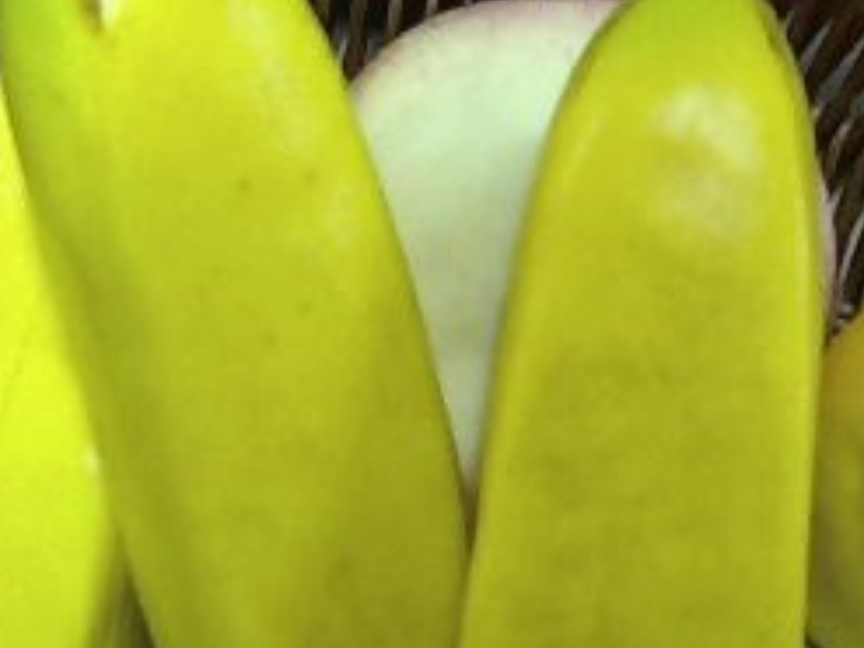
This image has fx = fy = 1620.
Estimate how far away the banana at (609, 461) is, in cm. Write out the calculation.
True span: about 3.6 cm
Opposite edges: (489, 447), (809, 485)
Span in the image = sqrt((809 - 489)^2 + (485 - 447)^2) = 322 px
Distance = focal length * true span / span in the image = 1620 * 3.6 / 322 = 18.1 cm
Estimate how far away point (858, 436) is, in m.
0.218
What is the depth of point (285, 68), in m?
0.174
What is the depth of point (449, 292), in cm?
20.8
